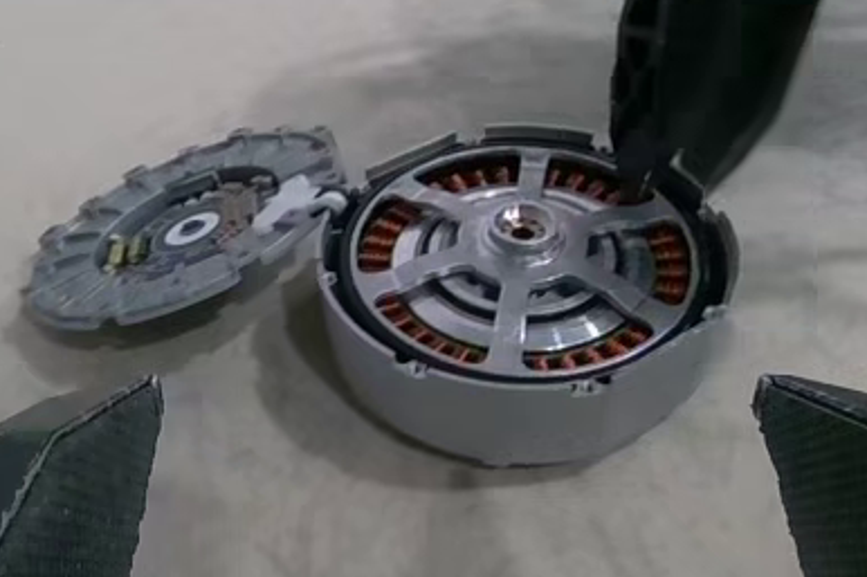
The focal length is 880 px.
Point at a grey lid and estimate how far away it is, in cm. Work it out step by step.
Location: (165, 243)
Endpoints: (22, 291), (339, 170)
Span in pixels = sqrt((339 - 22)**2 + (291 - 170)**2) = 339 px
True span ~ 7.6 cm
Depth = focal length * true span / span in pixels = 880 * 7.6 / 339 = 19.7 cm
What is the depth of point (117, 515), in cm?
9.0
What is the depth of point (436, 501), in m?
0.158
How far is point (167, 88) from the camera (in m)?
0.275
